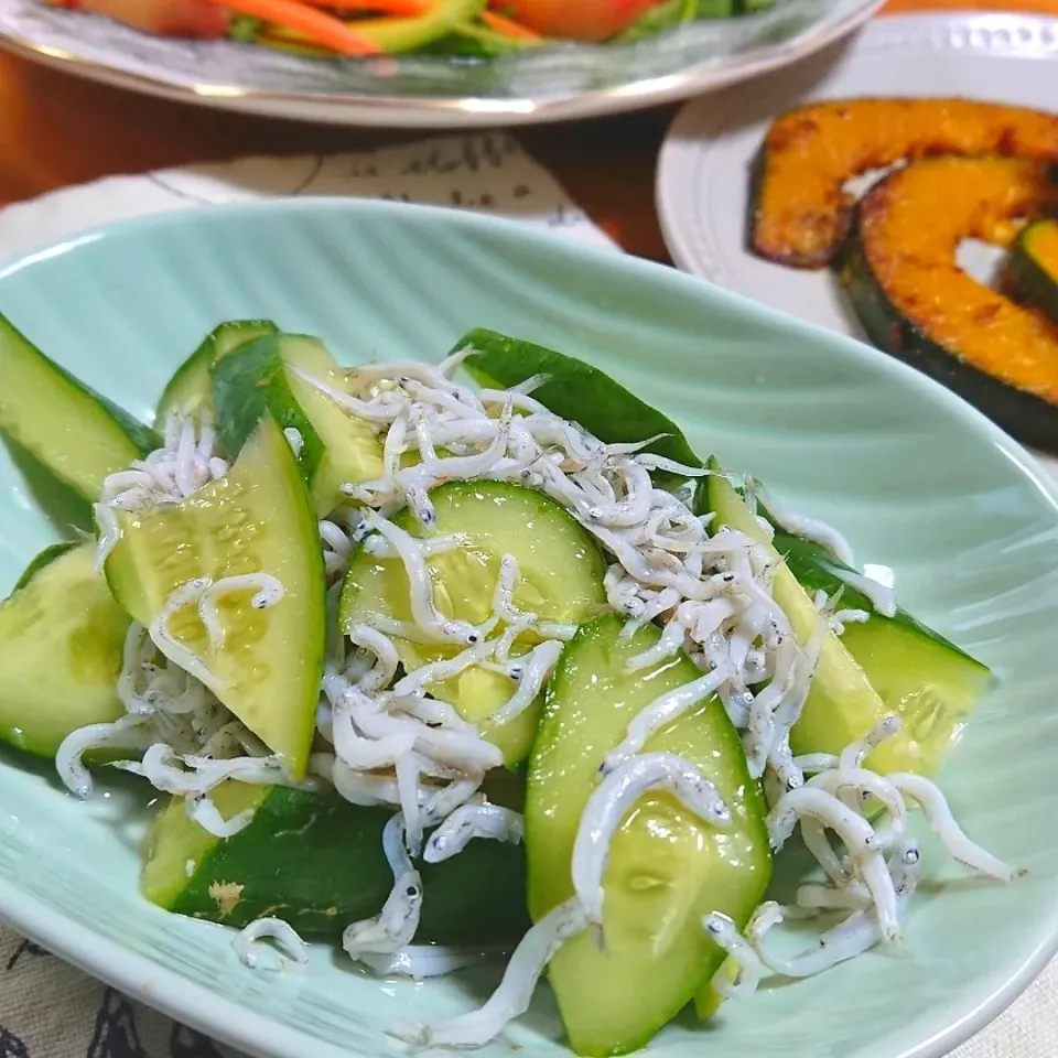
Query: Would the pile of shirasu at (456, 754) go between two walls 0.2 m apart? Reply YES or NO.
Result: YES
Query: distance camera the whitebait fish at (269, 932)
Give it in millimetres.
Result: ~205 mm
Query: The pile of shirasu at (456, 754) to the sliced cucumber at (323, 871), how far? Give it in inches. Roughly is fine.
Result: ~1 in
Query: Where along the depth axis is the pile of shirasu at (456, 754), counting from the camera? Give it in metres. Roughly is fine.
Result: ~0.20 m
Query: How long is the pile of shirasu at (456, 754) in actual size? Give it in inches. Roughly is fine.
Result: ~5 in
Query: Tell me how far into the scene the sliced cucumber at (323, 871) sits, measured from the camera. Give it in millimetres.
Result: ~206 mm
